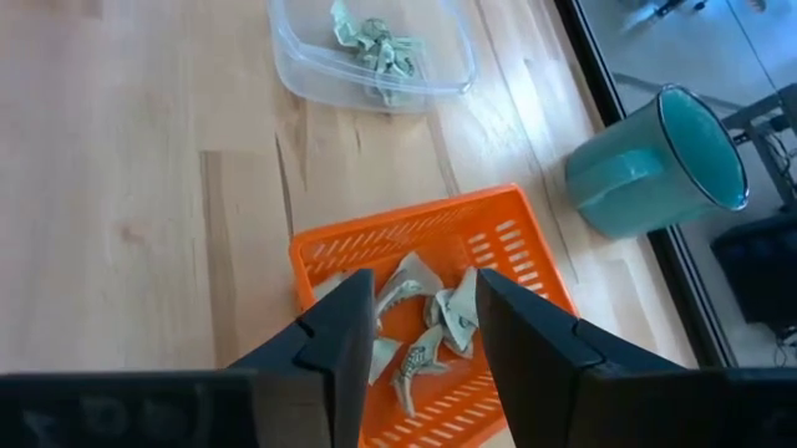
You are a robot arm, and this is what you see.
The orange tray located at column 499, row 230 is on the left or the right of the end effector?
right
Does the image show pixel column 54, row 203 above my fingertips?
yes
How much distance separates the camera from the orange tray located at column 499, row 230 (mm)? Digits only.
263
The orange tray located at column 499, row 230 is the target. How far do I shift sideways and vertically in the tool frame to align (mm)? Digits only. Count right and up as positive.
[56, -42]
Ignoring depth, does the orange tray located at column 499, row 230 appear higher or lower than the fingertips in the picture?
higher
